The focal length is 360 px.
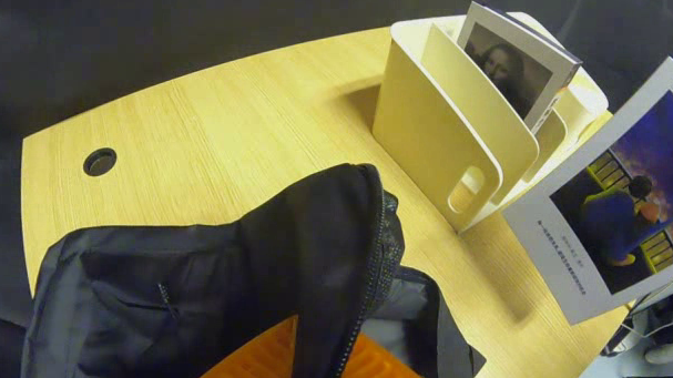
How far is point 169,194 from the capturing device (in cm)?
44.4

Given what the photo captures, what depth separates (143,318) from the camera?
28.2cm

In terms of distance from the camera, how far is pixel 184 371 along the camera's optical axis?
25.5 centimetres

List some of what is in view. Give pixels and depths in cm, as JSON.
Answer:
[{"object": "schoolbag", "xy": [180, 298], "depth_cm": 29.9}]

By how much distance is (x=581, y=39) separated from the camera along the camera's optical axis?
2.583ft

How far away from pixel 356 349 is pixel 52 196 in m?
0.516

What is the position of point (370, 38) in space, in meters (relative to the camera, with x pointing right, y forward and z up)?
(0.083, 0.734, 0.385)

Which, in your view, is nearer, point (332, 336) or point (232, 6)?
point (332, 336)

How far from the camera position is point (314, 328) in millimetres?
121

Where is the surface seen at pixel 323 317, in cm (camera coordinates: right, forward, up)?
(-0.4, 12.4, -5.4)

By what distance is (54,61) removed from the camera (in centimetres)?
37.6

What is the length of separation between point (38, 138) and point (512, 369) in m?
0.845

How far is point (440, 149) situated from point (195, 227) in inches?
12.30

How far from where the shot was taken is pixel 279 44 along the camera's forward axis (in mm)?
638

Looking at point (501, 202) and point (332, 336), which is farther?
point (501, 202)

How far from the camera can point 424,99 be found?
42.0 centimetres

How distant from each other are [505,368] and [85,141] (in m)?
0.728

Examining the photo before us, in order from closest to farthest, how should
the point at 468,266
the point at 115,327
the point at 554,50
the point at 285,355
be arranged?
the point at 285,355
the point at 115,327
the point at 554,50
the point at 468,266
